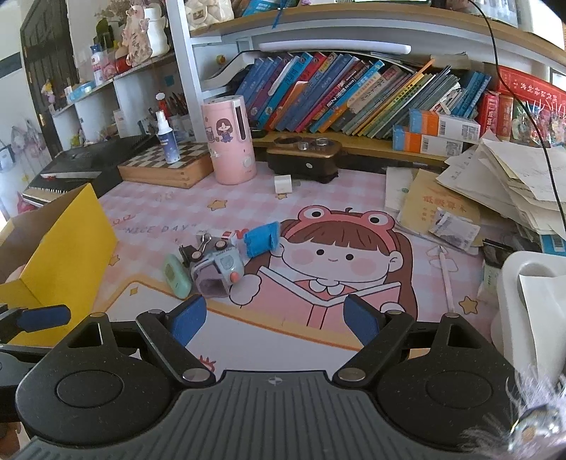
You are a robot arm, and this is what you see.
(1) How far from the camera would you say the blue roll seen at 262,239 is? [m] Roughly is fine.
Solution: 0.32
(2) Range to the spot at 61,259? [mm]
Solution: 245
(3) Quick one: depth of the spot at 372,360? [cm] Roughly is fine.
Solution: 6
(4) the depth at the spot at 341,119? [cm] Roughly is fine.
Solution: 54
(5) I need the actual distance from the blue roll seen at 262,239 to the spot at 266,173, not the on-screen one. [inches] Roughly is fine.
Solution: 9
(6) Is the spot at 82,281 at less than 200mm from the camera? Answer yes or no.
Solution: No
